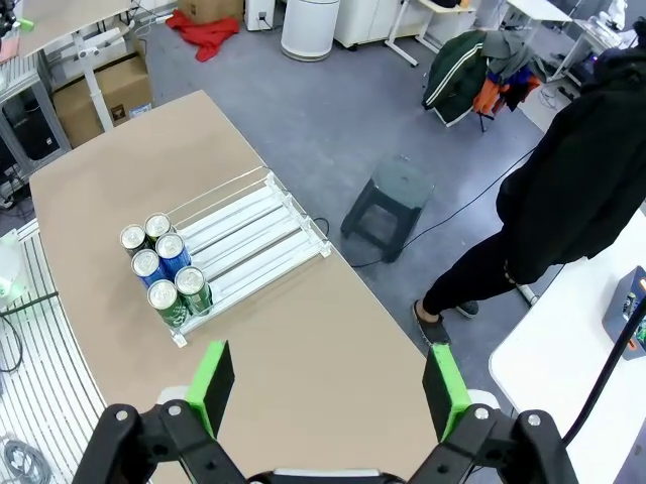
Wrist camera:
The spot at [554, 85] is how far from the camera? Answer in feet. Number only.
10.5
So how far away from us is the spot at [553, 109] in this picture? Answer in feet. Number only.
9.6
Depth-wise, which is further back, the spot at [259, 465] or the spot at [450, 191]?
spot at [450, 191]
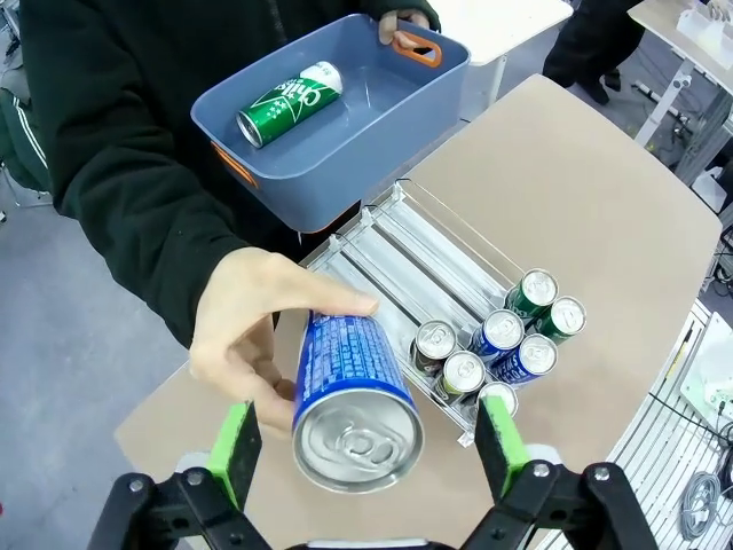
The spot at [243, 97] is how far from the camera? Answer in feet. Number only.
1.5
So how far away from us is the spot at [598, 249] in this picture? Answer in feet. Number only.
2.2
Depth-wise, which is further back, the spot at [462, 360] or the spot at [340, 469]?
spot at [462, 360]
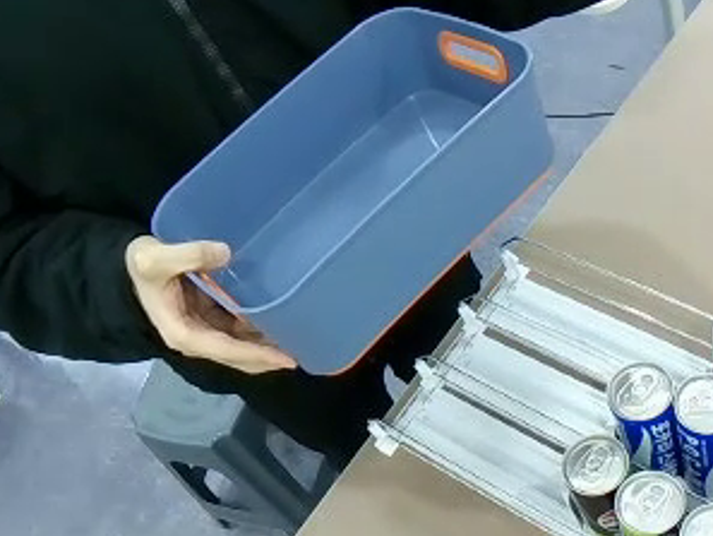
The spot at [188, 39] is how far from the camera? Answer in feet. Number only.
2.4
So how far away from us is the spot at [298, 145] in this picture? Answer in feet. Number only.
2.4
Depth-wise, which is further back, the spot at [87, 508] or the spot at [68, 68]?
spot at [87, 508]
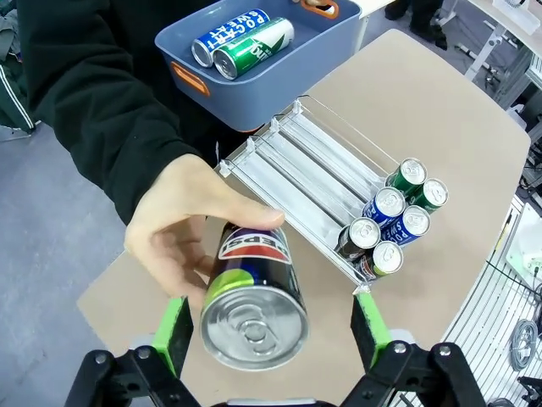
The spot at [428, 90] is how far from the camera? Answer in feet. Number only.
2.4
So how far away from us is the spot at [79, 30] in this picture? Answer in feet. Number only.
1.0
Depth-wise, which is further back, the spot at [65, 278] or the spot at [332, 354]?
spot at [65, 278]
